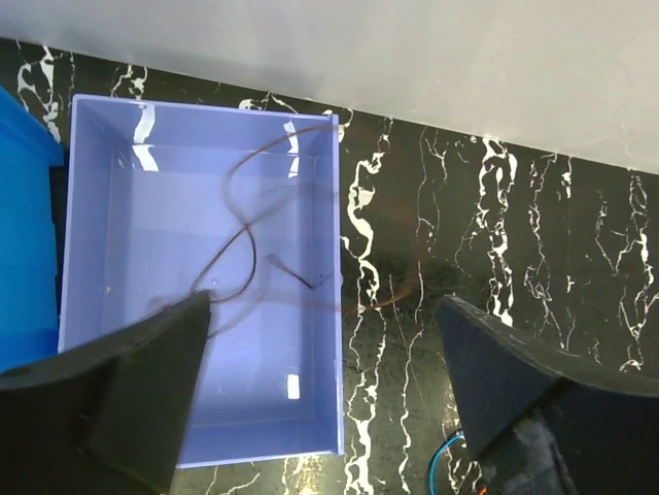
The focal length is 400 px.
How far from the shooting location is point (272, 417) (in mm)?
312

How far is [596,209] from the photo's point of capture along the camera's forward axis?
0.41 metres

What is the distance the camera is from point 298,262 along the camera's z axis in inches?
12.97

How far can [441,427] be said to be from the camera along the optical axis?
0.34 metres

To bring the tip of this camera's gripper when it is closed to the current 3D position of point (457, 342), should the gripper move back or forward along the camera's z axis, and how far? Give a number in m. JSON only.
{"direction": "back", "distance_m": 0.034}

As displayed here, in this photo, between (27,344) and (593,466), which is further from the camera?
(27,344)

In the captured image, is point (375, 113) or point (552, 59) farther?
point (375, 113)

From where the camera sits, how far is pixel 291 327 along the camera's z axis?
32.3 cm

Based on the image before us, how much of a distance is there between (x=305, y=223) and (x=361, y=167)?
0.245 ft

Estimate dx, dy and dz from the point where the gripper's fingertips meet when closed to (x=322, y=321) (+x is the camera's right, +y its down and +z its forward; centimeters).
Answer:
(-0.4, 3.1, 14.1)

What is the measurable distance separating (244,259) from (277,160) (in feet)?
0.28

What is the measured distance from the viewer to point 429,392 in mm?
345

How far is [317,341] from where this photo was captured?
30.9cm

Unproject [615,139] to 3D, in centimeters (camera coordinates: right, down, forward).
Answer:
(26.3, -10.3, 36.7)

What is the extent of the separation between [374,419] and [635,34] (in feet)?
1.05

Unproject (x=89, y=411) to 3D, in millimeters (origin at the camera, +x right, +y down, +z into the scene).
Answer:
(-43, 28, 70)

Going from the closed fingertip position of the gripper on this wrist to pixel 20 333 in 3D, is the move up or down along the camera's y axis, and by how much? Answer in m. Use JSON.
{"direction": "down", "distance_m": 0.026}

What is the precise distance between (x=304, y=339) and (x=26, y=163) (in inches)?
8.96

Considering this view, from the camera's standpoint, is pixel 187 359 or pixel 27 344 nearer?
pixel 187 359

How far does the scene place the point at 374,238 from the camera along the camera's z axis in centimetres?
35.2

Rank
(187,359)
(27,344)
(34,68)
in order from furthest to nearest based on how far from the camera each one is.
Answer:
1. (34,68)
2. (27,344)
3. (187,359)

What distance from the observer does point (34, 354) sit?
0.23 m

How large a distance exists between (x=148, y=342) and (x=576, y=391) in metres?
0.09

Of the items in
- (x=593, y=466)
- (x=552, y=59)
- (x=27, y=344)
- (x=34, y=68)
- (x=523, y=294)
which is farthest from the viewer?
(x=523, y=294)

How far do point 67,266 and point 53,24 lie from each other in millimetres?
184

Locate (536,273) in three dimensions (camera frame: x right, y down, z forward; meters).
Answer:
(0.198, 0.022, 0.383)

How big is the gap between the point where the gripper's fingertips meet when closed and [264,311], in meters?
0.18
